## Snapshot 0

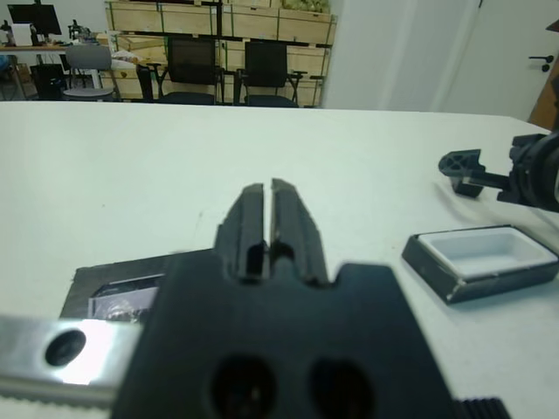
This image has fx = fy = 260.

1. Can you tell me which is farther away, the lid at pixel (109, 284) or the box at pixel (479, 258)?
The box
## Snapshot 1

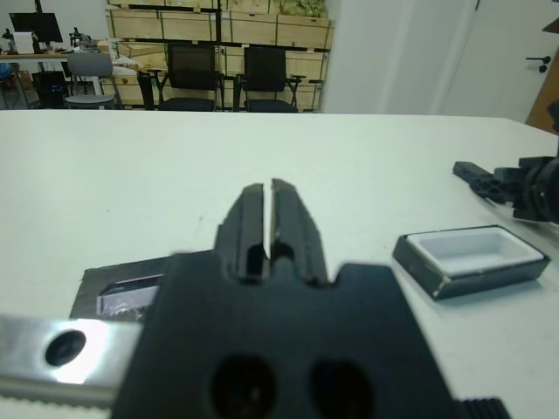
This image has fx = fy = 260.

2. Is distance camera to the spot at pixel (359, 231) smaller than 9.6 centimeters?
No
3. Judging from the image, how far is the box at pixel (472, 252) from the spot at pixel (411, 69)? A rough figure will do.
272 centimeters
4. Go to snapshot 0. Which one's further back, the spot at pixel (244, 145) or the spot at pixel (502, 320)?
The spot at pixel (244, 145)
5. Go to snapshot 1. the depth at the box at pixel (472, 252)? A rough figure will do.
21 centimeters
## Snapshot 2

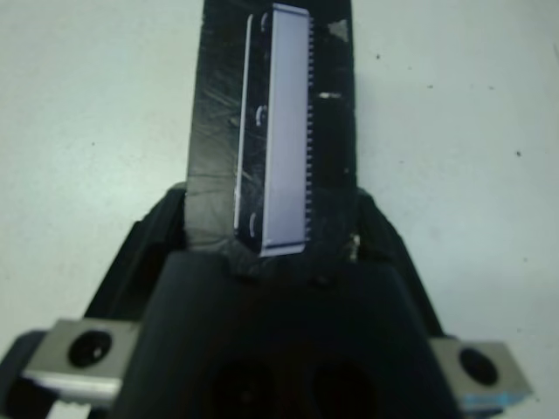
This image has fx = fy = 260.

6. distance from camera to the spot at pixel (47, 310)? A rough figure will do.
10 centimeters
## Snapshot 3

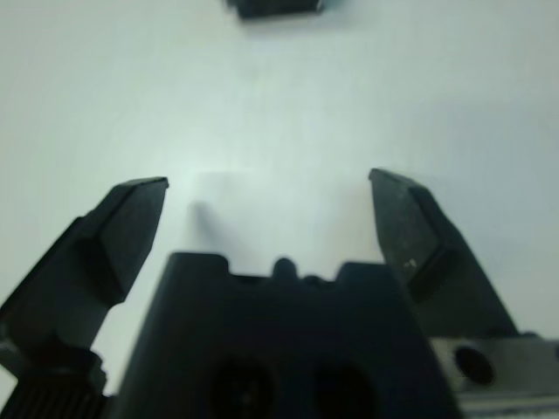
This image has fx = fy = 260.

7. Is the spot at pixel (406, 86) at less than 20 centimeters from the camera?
Yes
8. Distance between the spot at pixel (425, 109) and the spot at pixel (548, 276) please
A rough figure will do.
9 centimeters
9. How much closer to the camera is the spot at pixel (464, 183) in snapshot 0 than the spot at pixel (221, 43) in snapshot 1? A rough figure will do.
211 centimeters
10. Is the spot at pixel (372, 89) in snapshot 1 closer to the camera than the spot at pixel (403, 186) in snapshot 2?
No
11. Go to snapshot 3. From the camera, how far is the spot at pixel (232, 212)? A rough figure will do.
12 centimeters
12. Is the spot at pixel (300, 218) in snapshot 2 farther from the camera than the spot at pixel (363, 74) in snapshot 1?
No
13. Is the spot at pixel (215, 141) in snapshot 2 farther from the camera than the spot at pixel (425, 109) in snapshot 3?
No
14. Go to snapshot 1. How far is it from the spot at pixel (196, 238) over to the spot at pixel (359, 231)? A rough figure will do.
15 centimeters
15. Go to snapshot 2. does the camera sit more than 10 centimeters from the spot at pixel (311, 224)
No
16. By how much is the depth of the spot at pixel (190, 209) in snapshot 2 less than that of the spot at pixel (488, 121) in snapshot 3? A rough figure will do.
3 centimeters
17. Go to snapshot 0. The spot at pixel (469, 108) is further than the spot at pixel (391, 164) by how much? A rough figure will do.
179 centimeters
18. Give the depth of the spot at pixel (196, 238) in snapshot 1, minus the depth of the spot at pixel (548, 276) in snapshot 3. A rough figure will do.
12 centimeters
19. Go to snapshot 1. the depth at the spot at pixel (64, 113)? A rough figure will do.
54 centimeters
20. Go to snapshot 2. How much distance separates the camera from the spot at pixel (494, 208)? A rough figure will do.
12 centimeters
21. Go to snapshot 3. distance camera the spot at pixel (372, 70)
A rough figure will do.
13 centimeters
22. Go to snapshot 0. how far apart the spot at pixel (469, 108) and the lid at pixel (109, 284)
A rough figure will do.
287 centimeters
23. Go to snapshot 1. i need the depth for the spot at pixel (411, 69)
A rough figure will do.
231 centimeters
